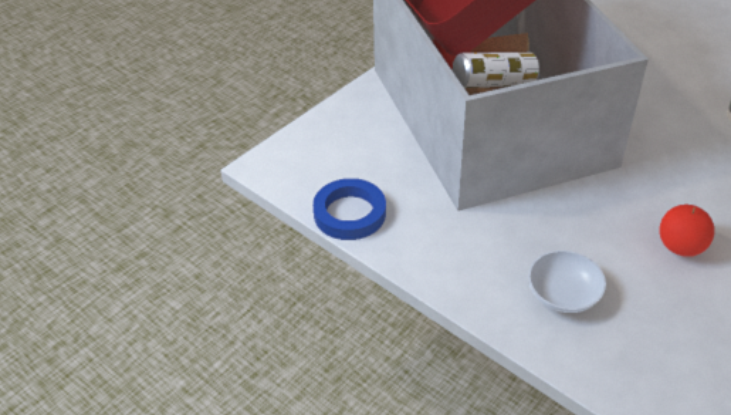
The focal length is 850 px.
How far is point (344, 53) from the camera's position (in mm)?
2721

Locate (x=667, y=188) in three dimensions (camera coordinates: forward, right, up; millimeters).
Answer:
(1364, 498, 32)

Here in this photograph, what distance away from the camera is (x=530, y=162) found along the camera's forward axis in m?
1.317

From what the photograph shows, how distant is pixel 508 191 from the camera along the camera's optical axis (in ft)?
4.419

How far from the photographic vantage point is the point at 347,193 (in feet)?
4.469

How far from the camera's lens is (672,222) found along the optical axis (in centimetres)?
122.4

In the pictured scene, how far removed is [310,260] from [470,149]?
922 mm

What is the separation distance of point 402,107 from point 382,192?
220mm

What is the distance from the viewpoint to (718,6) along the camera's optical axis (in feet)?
5.740

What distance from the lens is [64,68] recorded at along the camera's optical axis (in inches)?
105.71

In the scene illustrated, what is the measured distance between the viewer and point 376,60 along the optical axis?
5.173ft

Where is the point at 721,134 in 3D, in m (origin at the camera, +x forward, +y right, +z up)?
(1.456, 0.630, 0.130)

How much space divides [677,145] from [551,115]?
318mm

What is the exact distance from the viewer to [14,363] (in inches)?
75.41

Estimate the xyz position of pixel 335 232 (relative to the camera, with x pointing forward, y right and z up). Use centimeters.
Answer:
(129.3, -4.5, -3.8)
